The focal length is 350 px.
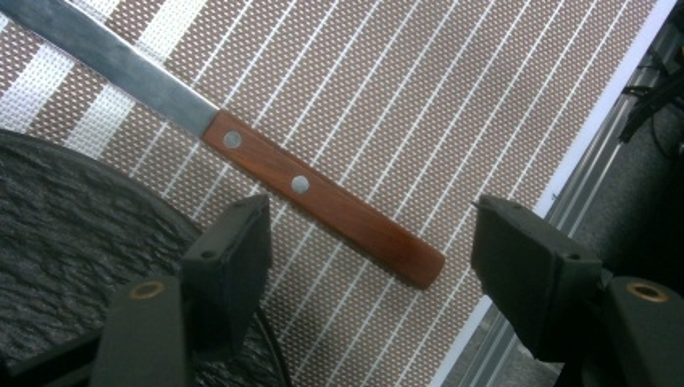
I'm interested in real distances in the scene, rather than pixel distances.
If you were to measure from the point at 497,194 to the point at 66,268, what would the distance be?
158 mm

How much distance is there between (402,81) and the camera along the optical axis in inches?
5.44

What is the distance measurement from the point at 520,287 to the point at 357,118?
0.277ft

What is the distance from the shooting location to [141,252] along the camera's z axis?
4.31 inches

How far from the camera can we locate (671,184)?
895 mm

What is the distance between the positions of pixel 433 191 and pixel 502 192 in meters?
0.030

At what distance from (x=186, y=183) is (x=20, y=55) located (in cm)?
6.8

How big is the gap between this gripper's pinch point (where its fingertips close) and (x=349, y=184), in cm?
2.6

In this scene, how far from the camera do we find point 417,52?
13.9 centimetres

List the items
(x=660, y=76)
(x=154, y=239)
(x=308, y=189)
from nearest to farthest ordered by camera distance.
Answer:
(x=154, y=239), (x=308, y=189), (x=660, y=76)

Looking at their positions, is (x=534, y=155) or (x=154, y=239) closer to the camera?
(x=154, y=239)

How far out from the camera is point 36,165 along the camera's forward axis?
10.1 cm

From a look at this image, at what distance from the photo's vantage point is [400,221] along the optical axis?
14.0 cm

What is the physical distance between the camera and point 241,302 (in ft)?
0.237

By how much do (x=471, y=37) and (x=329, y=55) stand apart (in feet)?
0.193

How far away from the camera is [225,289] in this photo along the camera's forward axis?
2.57 inches

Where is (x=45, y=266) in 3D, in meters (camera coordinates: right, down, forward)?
(-0.094, 0.023, 0.110)

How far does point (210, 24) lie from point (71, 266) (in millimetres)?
95

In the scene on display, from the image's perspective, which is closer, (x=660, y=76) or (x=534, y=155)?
(x=534, y=155)

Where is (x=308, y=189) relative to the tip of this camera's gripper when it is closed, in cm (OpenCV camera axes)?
(-2.1, -0.8, 1.5)

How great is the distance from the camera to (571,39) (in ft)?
0.486

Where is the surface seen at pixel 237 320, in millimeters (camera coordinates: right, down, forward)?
(-21, 25, 70)

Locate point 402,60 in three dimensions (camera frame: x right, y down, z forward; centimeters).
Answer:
(2.4, -5.2, 13.8)

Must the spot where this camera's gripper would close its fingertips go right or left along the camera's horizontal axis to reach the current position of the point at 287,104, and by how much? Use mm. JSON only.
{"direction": "left", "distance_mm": 29}

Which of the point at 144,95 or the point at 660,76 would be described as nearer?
the point at 144,95

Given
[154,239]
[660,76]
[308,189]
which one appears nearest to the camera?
[154,239]

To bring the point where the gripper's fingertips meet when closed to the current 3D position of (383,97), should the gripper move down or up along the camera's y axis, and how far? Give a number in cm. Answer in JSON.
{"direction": "up", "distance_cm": 4.4}
